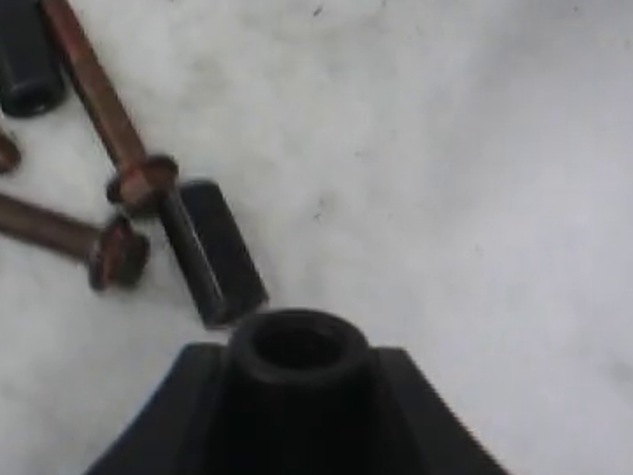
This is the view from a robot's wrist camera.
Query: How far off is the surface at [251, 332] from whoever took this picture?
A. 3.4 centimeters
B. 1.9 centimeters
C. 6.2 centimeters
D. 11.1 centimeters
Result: D
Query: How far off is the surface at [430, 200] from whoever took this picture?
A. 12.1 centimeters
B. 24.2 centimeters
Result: B
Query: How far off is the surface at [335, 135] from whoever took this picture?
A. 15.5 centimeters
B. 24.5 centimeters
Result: B
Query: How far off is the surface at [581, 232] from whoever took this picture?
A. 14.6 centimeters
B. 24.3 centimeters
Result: B
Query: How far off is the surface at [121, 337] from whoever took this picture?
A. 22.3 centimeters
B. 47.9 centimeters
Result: A
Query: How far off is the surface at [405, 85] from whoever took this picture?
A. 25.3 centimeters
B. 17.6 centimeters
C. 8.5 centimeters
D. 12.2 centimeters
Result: A
